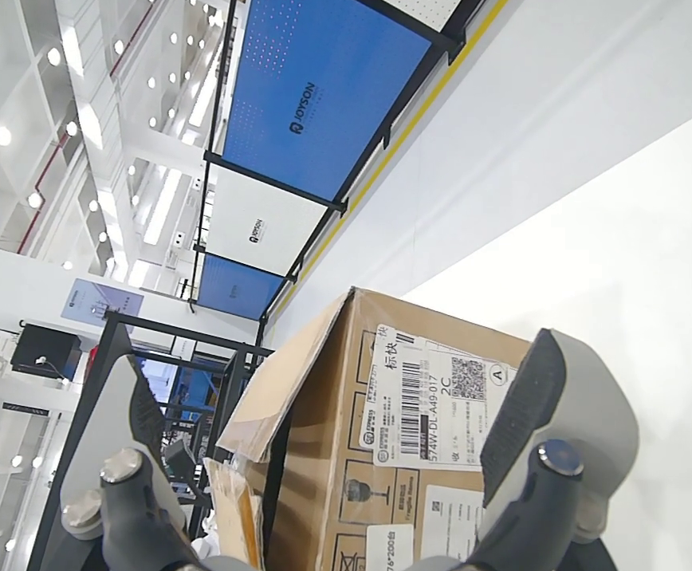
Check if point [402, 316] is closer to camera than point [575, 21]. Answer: yes
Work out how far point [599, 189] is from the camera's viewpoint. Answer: about 28.8 cm
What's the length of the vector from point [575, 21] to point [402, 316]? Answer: about 151.9 cm
